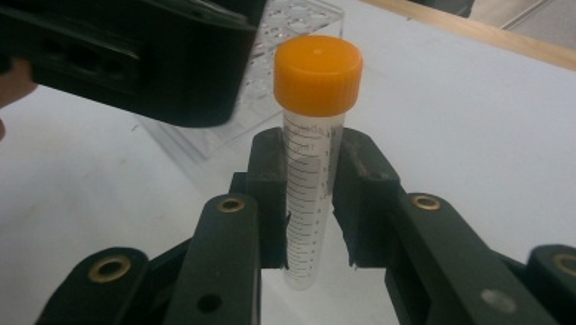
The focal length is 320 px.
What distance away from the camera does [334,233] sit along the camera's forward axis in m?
0.211

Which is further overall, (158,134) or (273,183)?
(158,134)

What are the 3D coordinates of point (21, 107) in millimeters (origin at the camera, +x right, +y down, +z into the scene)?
(-259, -53, 308)

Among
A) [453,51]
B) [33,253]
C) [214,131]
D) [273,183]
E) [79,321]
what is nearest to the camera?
[79,321]

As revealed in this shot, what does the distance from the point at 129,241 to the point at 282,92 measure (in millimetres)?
188

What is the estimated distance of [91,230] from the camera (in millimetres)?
215

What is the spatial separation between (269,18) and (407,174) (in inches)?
6.73

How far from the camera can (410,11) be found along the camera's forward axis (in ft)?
1.600

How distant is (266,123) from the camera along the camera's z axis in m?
0.283

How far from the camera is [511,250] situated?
0.654 ft

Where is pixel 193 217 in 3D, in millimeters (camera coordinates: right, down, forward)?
(-65, 38, 221)

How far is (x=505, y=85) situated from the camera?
317mm

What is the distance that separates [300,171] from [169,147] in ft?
0.695

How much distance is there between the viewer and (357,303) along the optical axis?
0.181 meters

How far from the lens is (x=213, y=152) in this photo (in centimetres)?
26.2

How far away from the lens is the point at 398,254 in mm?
75

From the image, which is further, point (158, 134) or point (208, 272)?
point (158, 134)

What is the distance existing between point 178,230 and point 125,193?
5.6cm

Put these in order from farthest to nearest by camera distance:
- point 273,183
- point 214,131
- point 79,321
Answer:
1. point 214,131
2. point 273,183
3. point 79,321

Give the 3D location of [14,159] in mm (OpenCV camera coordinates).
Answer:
(-225, -2, 261)

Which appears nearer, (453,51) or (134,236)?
(134,236)

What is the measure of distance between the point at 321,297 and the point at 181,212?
0.109m

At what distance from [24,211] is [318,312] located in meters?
0.215
